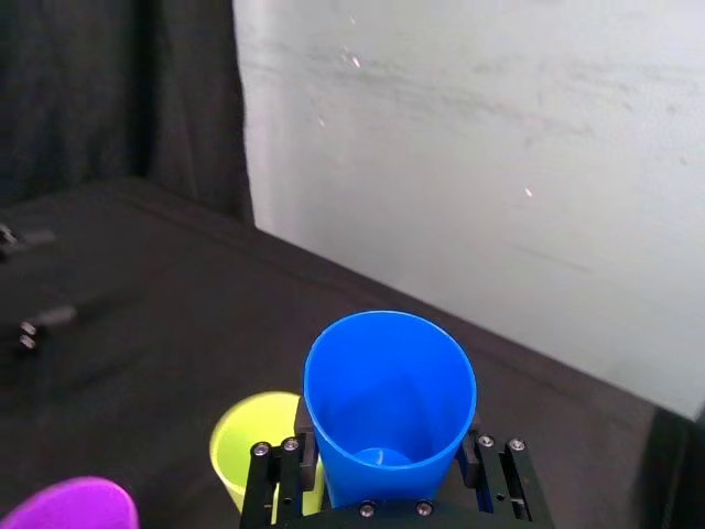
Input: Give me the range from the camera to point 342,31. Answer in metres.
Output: Point 342,31 sits about 0.696 metres away.
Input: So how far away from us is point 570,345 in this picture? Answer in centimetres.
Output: 67.7 centimetres from the camera.
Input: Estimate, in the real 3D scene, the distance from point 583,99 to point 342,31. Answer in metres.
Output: Roughly 0.389 metres in a straight line.
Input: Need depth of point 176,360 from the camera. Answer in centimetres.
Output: 39.8 centimetres, roughly.
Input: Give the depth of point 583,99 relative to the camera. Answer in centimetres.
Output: About 52.3 centimetres.
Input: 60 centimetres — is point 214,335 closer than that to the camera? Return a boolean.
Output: True
